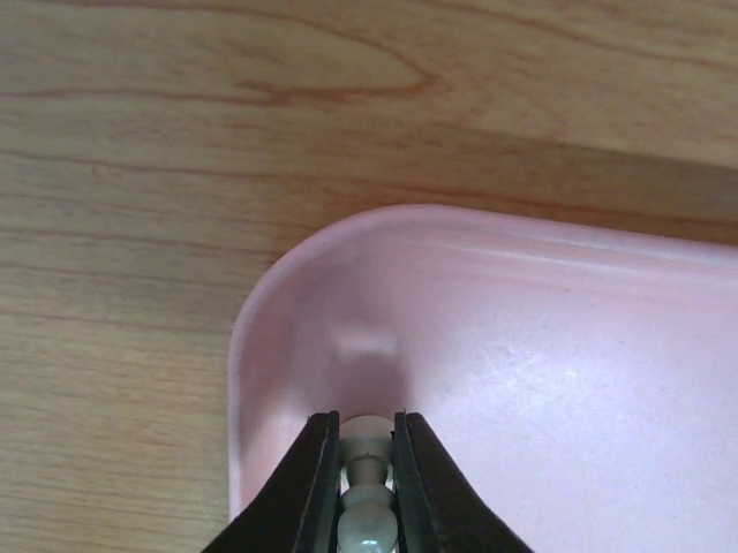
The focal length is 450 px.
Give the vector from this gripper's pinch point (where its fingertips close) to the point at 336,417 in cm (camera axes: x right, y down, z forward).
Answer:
(-0.6, -0.7, -0.6)

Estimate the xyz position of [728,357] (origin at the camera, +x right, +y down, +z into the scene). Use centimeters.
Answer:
(7.4, 1.6, 9.1)

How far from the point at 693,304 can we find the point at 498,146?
0.050 meters

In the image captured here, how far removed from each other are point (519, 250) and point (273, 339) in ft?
0.167

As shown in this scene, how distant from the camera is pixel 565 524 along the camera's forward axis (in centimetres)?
11.4

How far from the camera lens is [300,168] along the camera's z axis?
81 mm

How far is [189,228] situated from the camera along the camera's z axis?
86 millimetres

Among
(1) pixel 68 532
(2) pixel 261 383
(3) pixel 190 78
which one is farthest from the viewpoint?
(1) pixel 68 532

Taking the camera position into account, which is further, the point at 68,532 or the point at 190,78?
the point at 68,532

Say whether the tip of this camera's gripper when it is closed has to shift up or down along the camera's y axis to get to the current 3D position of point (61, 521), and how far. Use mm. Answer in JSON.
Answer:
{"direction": "down", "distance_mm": 33}

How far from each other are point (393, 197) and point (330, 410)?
0.049 meters

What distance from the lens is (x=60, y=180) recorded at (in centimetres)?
8.3

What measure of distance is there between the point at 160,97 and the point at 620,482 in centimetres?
12.9

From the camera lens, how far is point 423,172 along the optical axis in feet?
0.263

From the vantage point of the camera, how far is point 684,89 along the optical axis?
2.86 inches

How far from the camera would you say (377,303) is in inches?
3.49

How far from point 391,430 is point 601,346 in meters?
0.047

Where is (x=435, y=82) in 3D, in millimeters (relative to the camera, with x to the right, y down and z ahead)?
(12, -32, 74)

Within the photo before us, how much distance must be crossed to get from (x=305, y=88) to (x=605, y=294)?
6.7 cm

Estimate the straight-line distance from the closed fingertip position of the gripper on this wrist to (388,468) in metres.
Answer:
0.007

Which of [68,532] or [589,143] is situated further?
[68,532]

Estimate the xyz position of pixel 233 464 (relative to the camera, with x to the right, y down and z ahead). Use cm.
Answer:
(-2.8, 4.0, 9.6)

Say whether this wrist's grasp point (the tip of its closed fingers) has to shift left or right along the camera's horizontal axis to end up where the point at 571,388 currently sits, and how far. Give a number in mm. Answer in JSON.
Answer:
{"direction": "right", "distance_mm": 43}

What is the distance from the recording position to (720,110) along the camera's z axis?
74 millimetres

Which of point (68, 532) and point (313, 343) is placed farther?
point (68, 532)

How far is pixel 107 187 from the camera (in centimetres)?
8.3

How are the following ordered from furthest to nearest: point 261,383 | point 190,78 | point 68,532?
point 68,532 → point 261,383 → point 190,78
